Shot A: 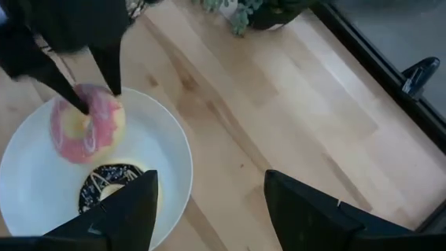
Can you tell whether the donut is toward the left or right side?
left
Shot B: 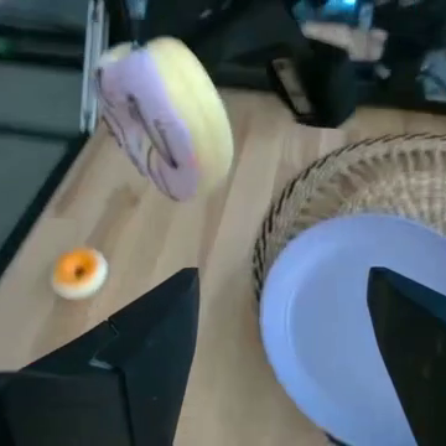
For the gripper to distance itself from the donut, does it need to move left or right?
right
